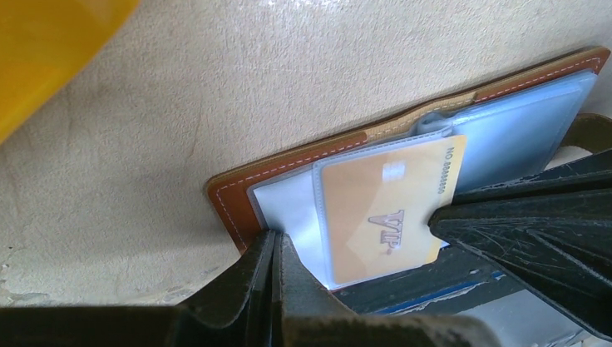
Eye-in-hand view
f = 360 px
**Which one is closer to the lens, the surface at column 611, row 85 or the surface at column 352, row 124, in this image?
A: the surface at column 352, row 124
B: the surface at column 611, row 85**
A: the surface at column 352, row 124

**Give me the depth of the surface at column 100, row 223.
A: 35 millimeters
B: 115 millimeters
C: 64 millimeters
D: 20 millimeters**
B: 115 millimeters

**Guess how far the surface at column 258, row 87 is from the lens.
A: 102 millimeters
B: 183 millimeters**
A: 102 millimeters

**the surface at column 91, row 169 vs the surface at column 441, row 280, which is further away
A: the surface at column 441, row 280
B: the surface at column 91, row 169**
A: the surface at column 441, row 280

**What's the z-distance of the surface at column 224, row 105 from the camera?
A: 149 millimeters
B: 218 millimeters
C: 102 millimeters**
C: 102 millimeters

